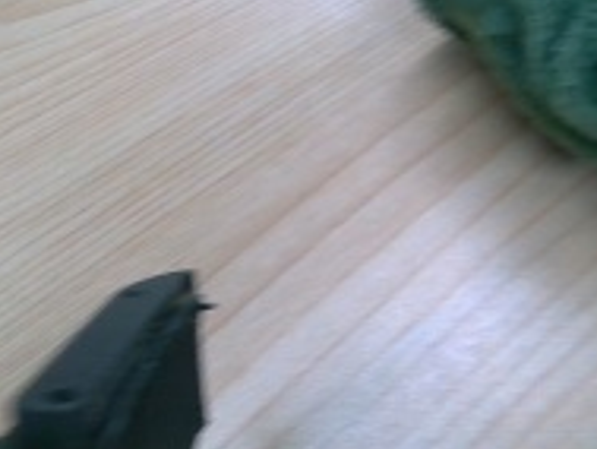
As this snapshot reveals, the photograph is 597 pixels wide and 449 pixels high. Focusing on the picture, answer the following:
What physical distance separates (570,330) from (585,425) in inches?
0.76

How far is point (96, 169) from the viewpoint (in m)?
0.168

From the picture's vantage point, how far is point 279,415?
13.3 centimetres

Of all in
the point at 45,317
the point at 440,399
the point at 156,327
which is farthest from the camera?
the point at 45,317

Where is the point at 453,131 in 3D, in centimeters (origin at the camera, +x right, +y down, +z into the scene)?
(3.7, -2.2, 16.1)

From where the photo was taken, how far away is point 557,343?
133mm

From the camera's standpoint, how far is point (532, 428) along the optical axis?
12.5 cm

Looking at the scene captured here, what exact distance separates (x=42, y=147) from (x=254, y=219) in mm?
58

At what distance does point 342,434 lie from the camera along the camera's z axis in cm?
13.0

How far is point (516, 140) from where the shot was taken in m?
0.157

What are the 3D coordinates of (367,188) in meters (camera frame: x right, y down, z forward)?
(0.016, -0.008, 0.156)

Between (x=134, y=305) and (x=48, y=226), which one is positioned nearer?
(x=134, y=305)

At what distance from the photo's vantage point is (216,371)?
5.50 inches

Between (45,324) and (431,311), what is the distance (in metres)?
0.082

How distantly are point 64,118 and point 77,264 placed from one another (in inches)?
1.64

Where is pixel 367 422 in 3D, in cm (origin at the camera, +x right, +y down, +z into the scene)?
(1.4, 3.8, 13.0)

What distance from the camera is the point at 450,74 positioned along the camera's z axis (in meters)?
0.169

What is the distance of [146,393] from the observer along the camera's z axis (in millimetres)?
77

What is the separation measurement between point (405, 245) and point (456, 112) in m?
0.038

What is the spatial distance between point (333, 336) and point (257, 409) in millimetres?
21

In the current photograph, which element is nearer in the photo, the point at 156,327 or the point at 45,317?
the point at 156,327

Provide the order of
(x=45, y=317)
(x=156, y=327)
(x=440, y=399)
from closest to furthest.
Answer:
1. (x=156, y=327)
2. (x=440, y=399)
3. (x=45, y=317)

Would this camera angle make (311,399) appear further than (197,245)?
No
